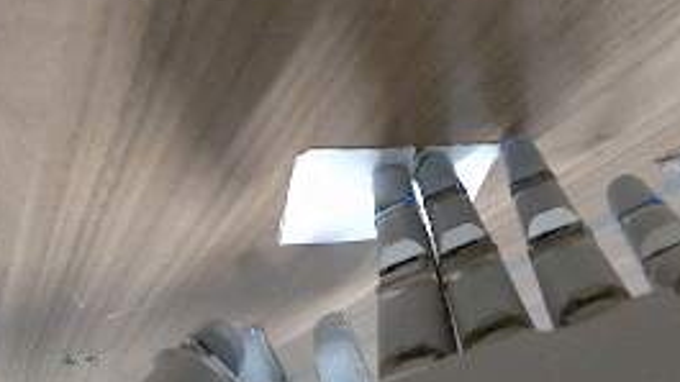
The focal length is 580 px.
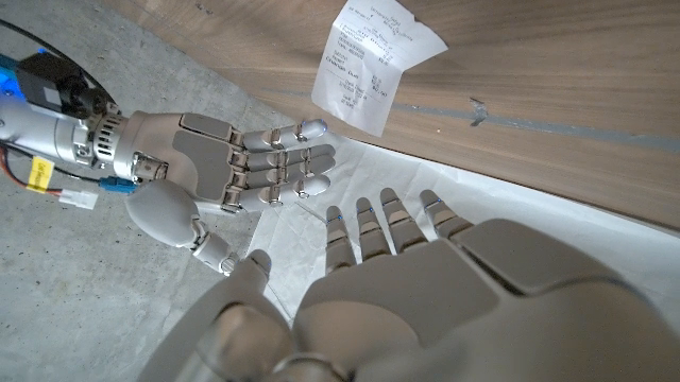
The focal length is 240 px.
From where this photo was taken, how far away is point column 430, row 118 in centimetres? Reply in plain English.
Around 26.3 cm.
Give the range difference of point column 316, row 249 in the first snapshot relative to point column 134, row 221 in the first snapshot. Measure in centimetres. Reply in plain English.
Point column 316, row 249 in the first snapshot is farther by 4.5 cm.
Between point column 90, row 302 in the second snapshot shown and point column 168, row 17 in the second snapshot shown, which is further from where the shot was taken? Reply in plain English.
Point column 90, row 302 in the second snapshot shown is farther.
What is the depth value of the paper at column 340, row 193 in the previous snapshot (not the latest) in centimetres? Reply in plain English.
About 20.5 cm.
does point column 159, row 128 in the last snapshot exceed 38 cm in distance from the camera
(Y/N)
N
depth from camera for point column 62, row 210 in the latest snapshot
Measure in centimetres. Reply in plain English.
Estimated at 62.0 cm.
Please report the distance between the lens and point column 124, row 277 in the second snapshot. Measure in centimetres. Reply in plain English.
Around 72.0 cm.
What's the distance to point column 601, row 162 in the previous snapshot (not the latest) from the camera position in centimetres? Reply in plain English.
20.9 cm, roughly.
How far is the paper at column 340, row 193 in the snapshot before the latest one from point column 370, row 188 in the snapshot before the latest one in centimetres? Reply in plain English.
Looks like 1.1 cm.
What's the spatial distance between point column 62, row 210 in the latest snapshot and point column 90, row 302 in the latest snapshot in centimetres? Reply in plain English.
27.5 cm
